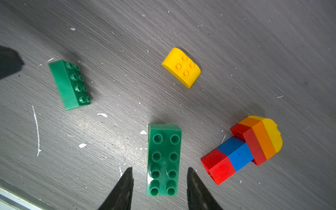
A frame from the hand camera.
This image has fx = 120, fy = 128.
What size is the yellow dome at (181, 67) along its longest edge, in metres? 0.059 m.
